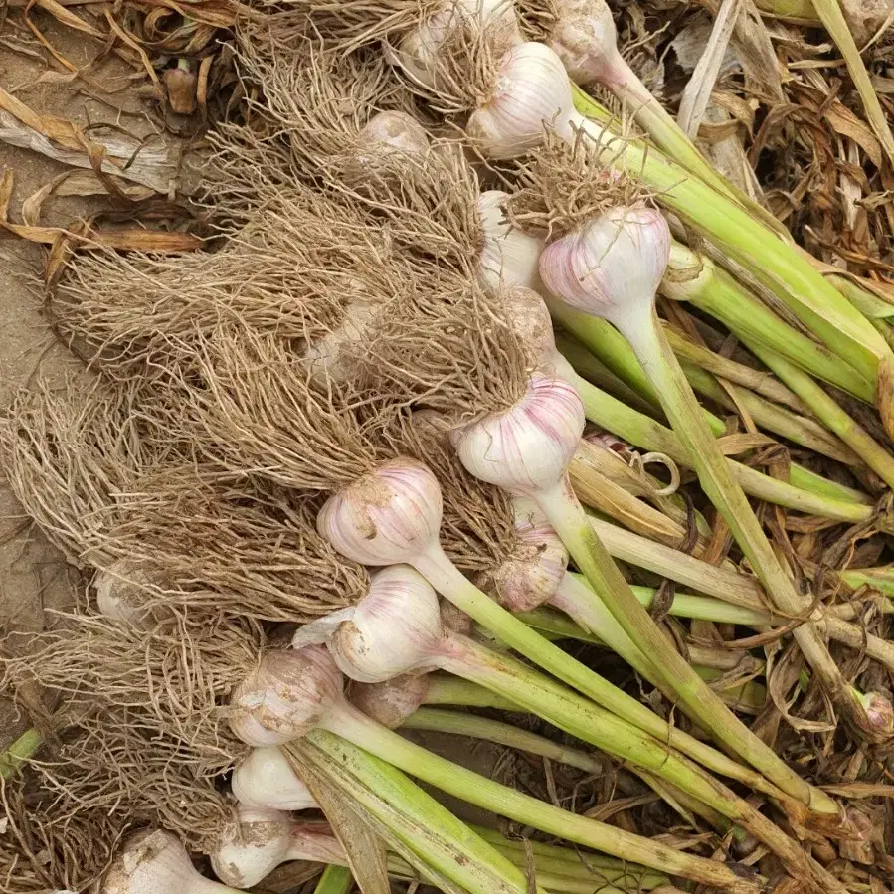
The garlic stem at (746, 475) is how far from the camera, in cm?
Approx. 58.3 cm.
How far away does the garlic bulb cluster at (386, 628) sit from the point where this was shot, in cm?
Approx. 50.1 cm.
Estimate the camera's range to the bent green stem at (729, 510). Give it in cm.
Approx. 55.8 cm.
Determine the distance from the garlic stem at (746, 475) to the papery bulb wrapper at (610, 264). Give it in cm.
Approx. 12.7 cm.
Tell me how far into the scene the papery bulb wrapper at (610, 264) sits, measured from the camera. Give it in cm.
Approx. 51.2 cm.
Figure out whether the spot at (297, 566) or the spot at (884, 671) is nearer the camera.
The spot at (297, 566).
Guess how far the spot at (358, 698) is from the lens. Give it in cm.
Approx. 54.5 cm.
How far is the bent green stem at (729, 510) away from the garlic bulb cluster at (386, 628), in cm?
Approx. 15.5 cm.
